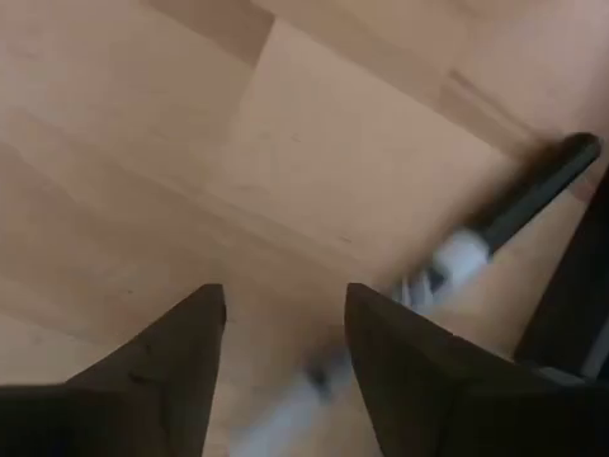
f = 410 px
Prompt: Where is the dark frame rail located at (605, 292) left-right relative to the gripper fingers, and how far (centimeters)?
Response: 8.8 to the right

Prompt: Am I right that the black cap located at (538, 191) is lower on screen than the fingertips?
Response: no

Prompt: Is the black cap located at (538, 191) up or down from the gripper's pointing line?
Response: up

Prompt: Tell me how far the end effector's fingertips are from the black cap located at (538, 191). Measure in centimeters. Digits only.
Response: 7.6

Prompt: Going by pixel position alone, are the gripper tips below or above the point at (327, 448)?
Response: above

